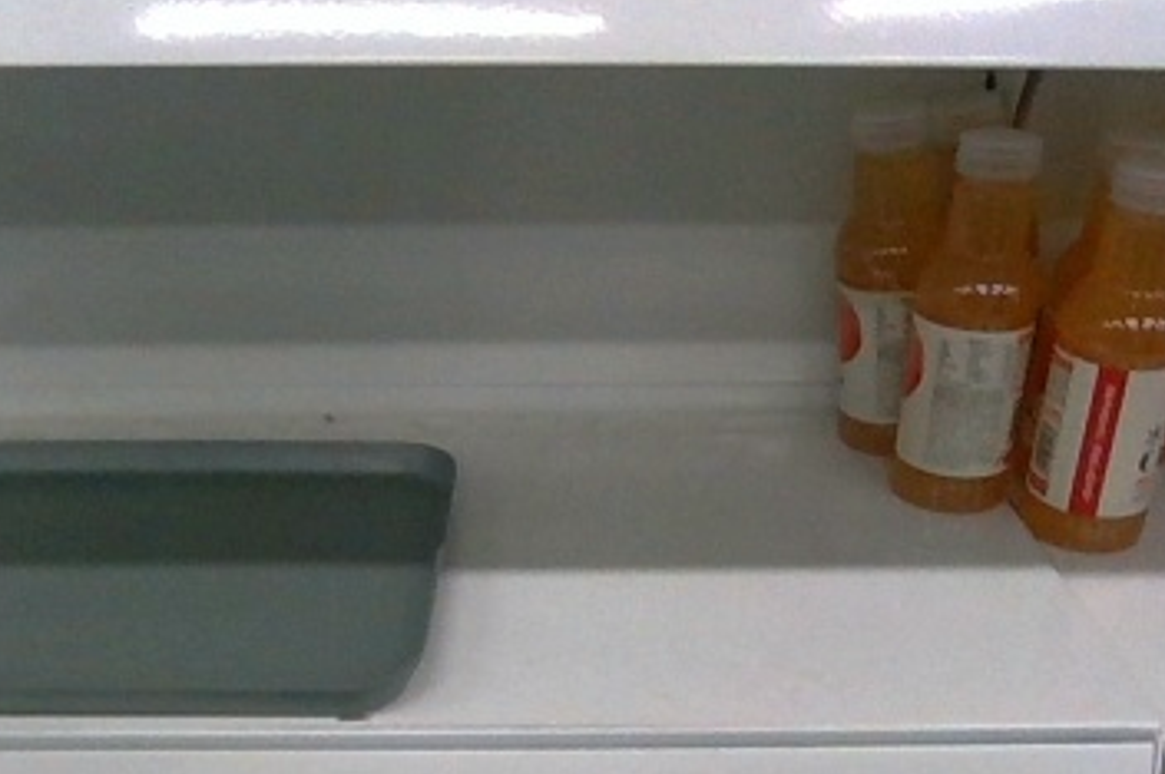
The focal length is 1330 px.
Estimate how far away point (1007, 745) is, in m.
0.55
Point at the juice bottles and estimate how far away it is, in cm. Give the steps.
Position in the image: (1130, 329)
Edges: (1073, 546), (1160, 152)
Size in the image = sqrt((1160 - 1073)**2 + (546 - 152)**2) = 403 px
Real size ~ 19.6 cm
Depth = focal length * real size / size in the image = 1330 * 19.6 / 403 = 64.7 cm
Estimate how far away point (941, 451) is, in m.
0.70
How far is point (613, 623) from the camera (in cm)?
62.2
